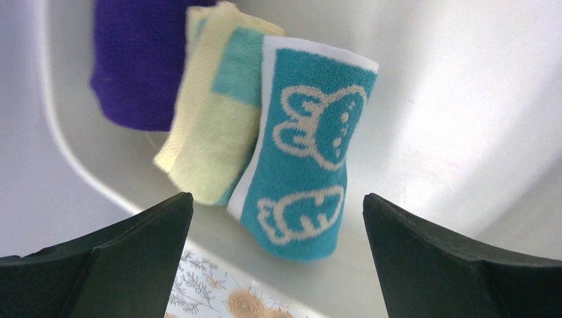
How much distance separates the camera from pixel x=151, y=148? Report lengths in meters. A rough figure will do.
It's about 0.24 m away.
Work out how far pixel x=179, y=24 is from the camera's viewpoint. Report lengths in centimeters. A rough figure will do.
17 cm.
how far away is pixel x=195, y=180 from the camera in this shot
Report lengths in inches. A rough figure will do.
I'd say 8 in.
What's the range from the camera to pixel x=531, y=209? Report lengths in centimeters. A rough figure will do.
About 20 cm.
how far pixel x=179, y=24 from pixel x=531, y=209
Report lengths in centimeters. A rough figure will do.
Looks like 27 cm.
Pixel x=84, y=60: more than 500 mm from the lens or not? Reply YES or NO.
NO
